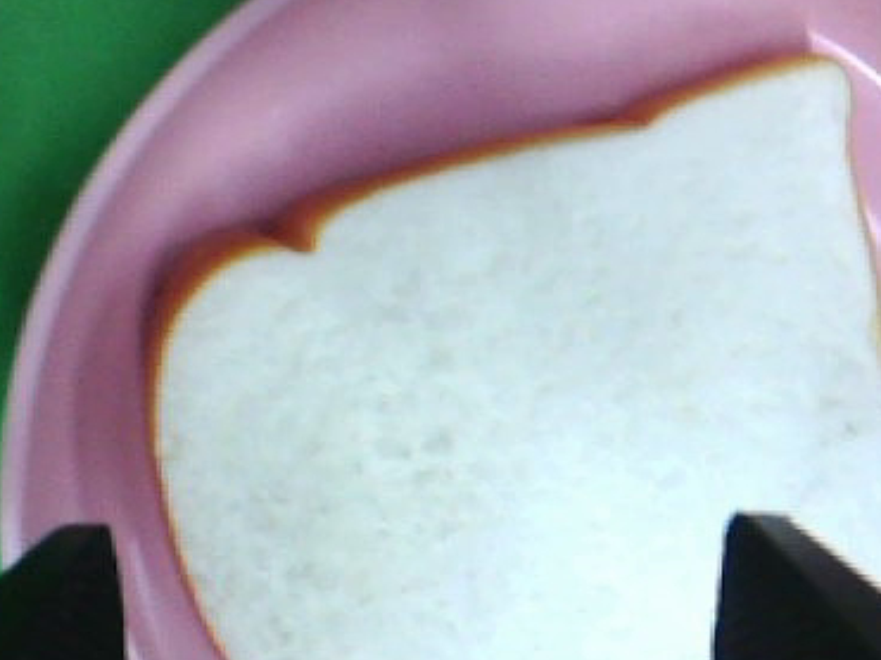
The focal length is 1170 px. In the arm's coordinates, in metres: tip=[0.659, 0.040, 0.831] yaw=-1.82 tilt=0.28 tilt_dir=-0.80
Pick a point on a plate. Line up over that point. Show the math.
Plate: at (540, 1)
Spot straight below the gripper: (339, 427)
Error right in the picture ≈ 0.035 m
Error up in the picture ≈ 0.071 m
Picture right, in the arm's axes = (cos(yaw), sin(yaw)) = (cos(-1.82), sin(-1.82)) = (-0.247, -0.969)
Picture up, in the arm's axes = (-sin(yaw), cos(yaw)) = (0.969, -0.247)
Move = error right × picture right + error up × picture up = 0.035 × (-0.247, -0.969) + 0.071 × (0.969, -0.247) = (0.060, -0.051) m
Goal = tip + move = (0.659, 0.040) + (0.060, -0.051) = (0.719, -0.011) m
Distance to move = √(0.060² + (-0.051)²) = 0.079 m
Already lined up (within 0.02 m)? 0.079 ≥ 0.02, so no
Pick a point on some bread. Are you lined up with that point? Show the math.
Bread: at (476, 400)
Spot straight below the gripper: (339, 427)
Error right in the picture ≈ 0.023 m
Error up in the picture ≈ 0.004 m
Picture right, in the arm's axes = (cos(yaw), sin(yaw)) = (cos(-1.82), sin(-1.82)) = (-0.247, -0.969)
Picture up, in the arm's axes = (-sin(yaw), cos(yaw)) = (0.969, -0.247)
Move = error right × picture right + error up × picture up = 0.023 × (-0.247, -0.969) + 0.004 × (0.969, -0.247) = (-0.002, -0.023) m
Goal = tip + move = (0.659, 0.040) + (-0.002, -0.023) = (0.657, 0.017) m
Distance to move = √((-0.002)² + (-0.023)²) = 0.023 m
Lined up (within 0.02 m)? 0.023 ≥ 0.02, so no
